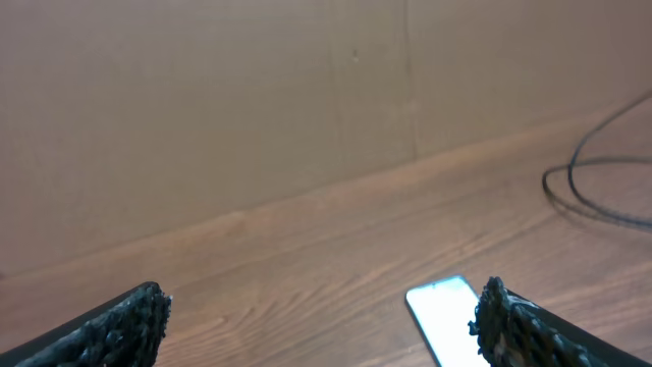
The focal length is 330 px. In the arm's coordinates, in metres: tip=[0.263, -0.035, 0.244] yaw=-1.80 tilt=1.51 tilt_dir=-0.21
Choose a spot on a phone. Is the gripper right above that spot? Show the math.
Phone: at (442, 301)
Spot straight below the gripper: below the image
Error right in the image ≈ 0.090 m
Error up in the image ≈ 0.196 m
Image right, in the arm's axes = (cos(yaw), sin(yaw)) = (cos(-1.80), sin(-1.80)) = (-0.227, -0.974)
Image up, in the arm's axes = (-sin(yaw), cos(yaw)) = (0.974, -0.227)
Move = error right × image right + error up × image up = 0.090 × (-0.227, -0.974) + 0.196 × (0.974, -0.227) = (0.170, -0.132) m
Goal = tip + move = (0.263, -0.035) + (0.170, -0.132) = (0.433, -0.167) m
Distance to move = √(0.170² + (-0.132)²) = 0.215 m
Lined up (within 0.02 m)? 0.215 ≥ 0.02, so no
